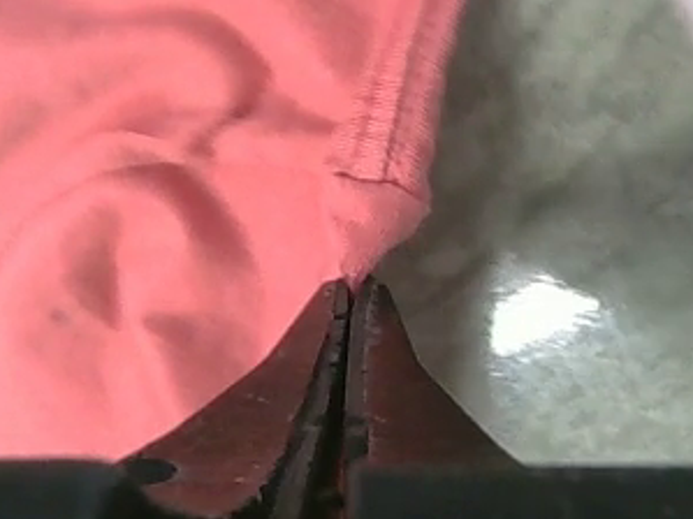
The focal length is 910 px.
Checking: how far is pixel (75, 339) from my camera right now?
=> It's about 21.2 centimeters away.
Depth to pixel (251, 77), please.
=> About 17.4 centimeters.
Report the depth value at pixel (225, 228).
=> Somewhere near 18.7 centimeters.
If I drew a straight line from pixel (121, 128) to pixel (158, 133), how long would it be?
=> Straight line: 0.9 centimeters.
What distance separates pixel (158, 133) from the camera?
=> It's about 18.6 centimeters away.
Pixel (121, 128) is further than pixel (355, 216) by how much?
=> 2.7 centimeters.
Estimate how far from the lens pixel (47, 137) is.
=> About 20.0 centimeters from the camera.
